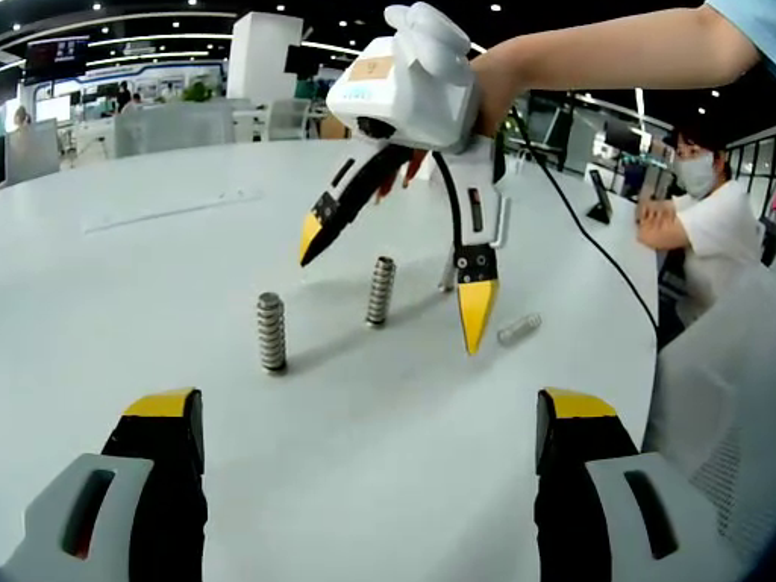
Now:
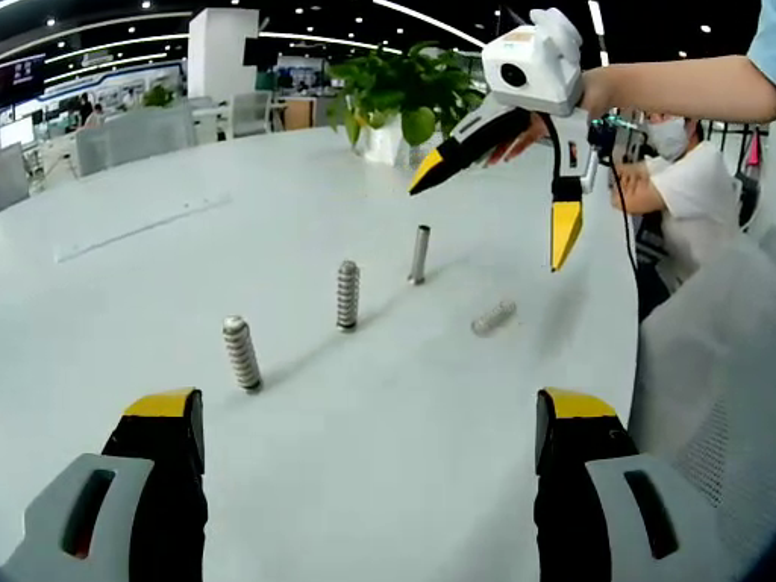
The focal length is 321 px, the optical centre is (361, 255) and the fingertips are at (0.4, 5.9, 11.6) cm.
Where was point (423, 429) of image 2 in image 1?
[443, 428]
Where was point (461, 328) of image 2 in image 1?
[487, 336]
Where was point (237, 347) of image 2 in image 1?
[268, 324]
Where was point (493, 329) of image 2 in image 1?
[518, 340]
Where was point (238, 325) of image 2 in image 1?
[273, 301]
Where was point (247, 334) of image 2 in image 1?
[281, 312]
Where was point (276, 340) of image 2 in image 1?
[305, 327]
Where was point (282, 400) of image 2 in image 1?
[305, 386]
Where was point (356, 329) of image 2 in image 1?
[385, 327]
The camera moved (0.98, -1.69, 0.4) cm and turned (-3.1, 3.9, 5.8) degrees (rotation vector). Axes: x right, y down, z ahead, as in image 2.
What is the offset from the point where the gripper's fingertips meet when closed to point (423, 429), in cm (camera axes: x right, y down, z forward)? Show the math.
Same point in image 1: (443, 428)
Lens distortion: noticeable, but triangulation still works here
With the camera's turn undone = (443, 428) rotated by (3.1, -3.9, -5.8) degrees = (434, 396)
Disparity in y = 396 - 429 = -33 px
Pixels from centre = 396 - 255 = 141 px
Depth = (focal length * move down - pixels from centre * move ahead) / disparity = (321 * (-1.69) - 141 * 0.4) / (-33) = (-542.49 - 56.4) / (-33) = -598.89 / (-33) = 18.1 cm
Right of the camera: about 4.0 cm
Down from the camera: about 11.1 cm
Offset = (right, down, depth) - fingertips = (4.0, 11.1, 18.1) - (0.4, 5.9, 11.6) = (3.6, 5.2, 6.5) cm
Between the fingers? no
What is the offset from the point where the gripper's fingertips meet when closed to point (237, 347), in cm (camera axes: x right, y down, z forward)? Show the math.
Same point in image 1: (268, 324)
Lens distortion: too large to triangulate
Depth by eye: about 17.0 cm
Right of the camera: about -7.2 cm
Down from the camera: about 5.3 cm
Offset = (right, down, depth) - fingertips = (-7.2, 5.3, 17.0) - (0.4, 5.9, 11.6) = (-7.6, -0.6, 5.4) cm
Between the fingers? no
